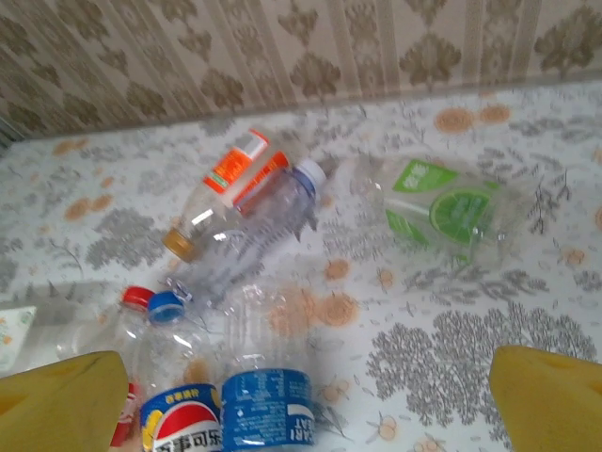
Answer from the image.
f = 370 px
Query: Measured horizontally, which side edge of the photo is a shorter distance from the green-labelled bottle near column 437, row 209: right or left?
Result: right
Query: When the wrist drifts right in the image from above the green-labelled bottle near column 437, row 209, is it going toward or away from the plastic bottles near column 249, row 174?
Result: away from
